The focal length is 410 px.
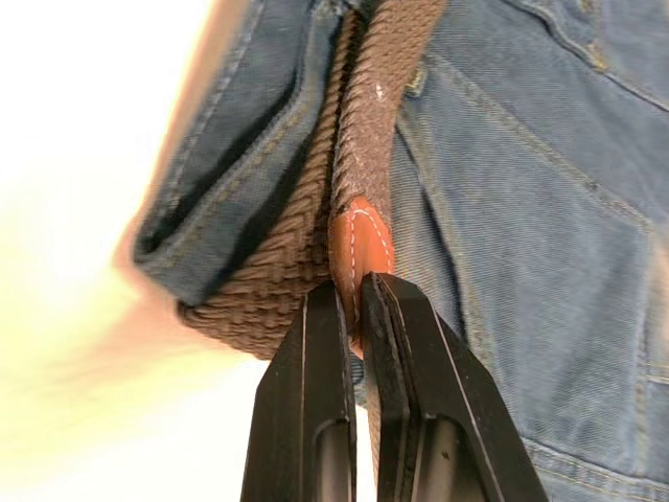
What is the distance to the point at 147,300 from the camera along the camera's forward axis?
117mm

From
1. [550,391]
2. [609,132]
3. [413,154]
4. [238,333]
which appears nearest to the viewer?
[238,333]

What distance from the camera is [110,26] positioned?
121mm

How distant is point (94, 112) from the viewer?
0.383ft

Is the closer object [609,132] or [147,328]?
[147,328]

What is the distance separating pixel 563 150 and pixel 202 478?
227 mm

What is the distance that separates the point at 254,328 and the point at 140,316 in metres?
0.04

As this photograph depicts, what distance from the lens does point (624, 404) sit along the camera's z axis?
8.67 inches

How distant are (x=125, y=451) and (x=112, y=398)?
0.62 inches

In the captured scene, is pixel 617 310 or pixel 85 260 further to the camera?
pixel 617 310

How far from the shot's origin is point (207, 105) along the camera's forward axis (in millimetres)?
126

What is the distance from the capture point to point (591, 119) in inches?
9.43

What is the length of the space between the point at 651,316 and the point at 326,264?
242 millimetres

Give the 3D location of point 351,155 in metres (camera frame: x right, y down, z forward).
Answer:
(0.004, -0.024, 0.106)

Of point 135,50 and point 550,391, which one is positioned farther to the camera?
point 550,391

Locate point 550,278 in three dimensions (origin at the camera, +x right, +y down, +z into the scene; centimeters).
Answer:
(10.5, 1.5, 20.2)

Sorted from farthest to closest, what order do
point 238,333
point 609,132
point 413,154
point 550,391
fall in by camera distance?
1. point 609,132
2. point 550,391
3. point 413,154
4. point 238,333

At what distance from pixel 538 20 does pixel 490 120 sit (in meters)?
0.08

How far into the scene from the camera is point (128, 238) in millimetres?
116

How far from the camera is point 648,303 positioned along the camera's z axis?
245 millimetres

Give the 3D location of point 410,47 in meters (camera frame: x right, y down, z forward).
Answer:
(0.026, -0.069, 0.142)

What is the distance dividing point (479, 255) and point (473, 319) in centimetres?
2.7

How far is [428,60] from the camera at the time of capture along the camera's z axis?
171mm
